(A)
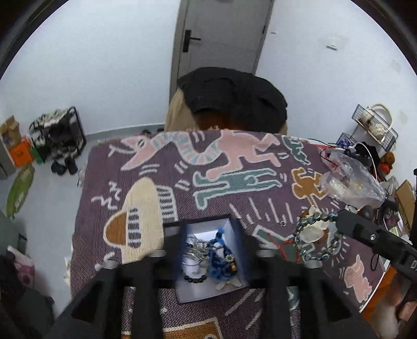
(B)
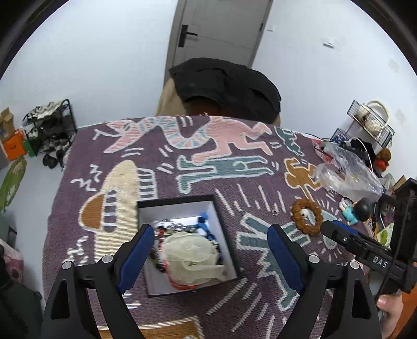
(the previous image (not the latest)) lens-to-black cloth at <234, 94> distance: 56.1 centimetres
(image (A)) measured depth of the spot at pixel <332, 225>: 31.9 centimetres
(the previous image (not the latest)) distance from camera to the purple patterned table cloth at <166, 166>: 36.0 centimetres
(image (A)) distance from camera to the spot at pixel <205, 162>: 39.1 centimetres
